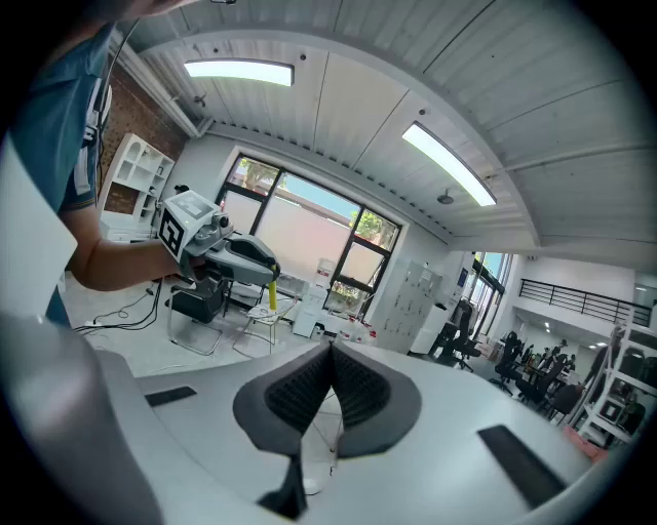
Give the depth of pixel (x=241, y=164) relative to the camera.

125.7in

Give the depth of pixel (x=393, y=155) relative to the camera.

85.5in

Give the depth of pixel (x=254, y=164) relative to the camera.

127.8in

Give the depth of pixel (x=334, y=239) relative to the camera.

148.2in

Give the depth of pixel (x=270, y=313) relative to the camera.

88.9in

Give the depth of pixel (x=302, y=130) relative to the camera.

92.4in

